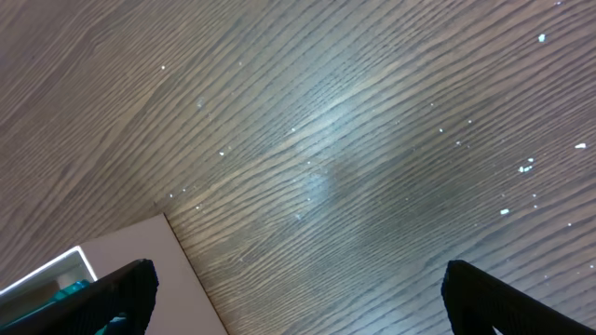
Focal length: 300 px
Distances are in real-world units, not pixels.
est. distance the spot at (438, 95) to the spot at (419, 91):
16 millimeters.
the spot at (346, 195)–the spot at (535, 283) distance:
173 millimeters.
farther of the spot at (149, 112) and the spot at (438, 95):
The spot at (149, 112).
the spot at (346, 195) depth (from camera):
282 millimeters.
